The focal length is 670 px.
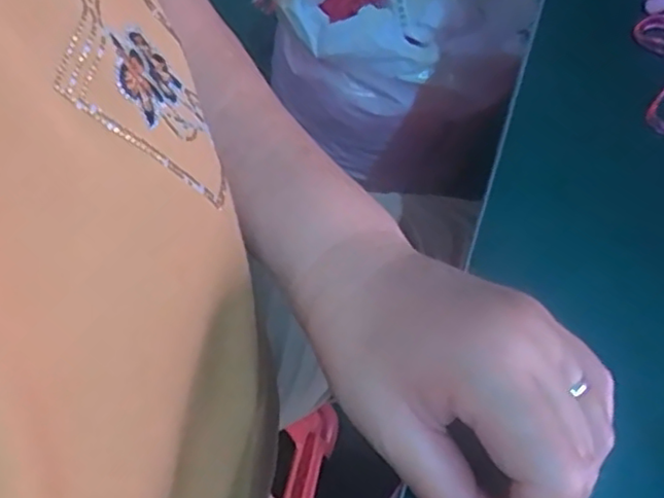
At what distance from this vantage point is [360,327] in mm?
248

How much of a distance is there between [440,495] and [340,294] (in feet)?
0.265

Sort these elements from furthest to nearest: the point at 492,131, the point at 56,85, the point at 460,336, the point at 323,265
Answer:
1. the point at 492,131
2. the point at 323,265
3. the point at 460,336
4. the point at 56,85

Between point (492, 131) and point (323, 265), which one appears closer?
point (323, 265)

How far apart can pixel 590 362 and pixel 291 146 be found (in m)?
0.156

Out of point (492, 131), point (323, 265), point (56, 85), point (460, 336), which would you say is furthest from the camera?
point (492, 131)

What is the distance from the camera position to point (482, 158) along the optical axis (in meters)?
0.830

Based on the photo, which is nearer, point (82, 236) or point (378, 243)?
point (82, 236)

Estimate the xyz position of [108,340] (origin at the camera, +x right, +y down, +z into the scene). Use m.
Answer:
(-0.062, 0.025, 0.186)

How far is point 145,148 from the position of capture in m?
0.203

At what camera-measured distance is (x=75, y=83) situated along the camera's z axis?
7.25 inches

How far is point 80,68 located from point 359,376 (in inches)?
5.49

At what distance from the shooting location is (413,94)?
822mm

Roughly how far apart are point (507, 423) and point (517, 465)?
0.53 inches

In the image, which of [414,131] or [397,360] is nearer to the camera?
[397,360]

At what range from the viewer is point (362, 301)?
9.92 inches

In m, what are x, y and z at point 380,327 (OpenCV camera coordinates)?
(0.018, 0.029, 0.243)

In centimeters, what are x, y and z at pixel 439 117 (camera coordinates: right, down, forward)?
(13.5, -16.5, 84.8)

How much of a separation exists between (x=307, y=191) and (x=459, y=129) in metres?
0.585

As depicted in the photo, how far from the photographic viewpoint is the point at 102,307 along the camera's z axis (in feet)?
0.605

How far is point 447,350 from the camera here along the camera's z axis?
22.7 centimetres

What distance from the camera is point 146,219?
0.202 m

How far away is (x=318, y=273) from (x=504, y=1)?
781 mm
